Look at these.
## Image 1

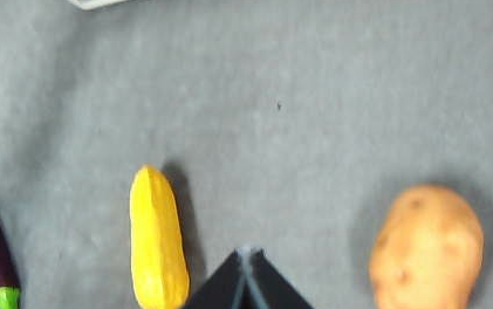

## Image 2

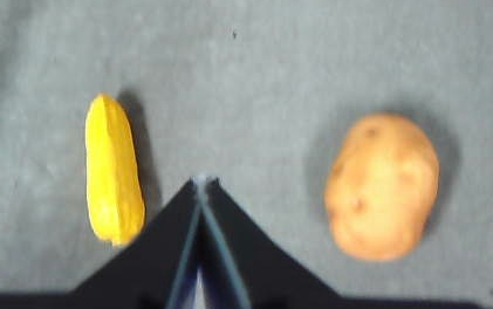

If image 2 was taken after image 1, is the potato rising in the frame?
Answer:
Yes
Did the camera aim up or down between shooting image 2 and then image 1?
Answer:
Up
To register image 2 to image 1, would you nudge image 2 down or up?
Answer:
Down
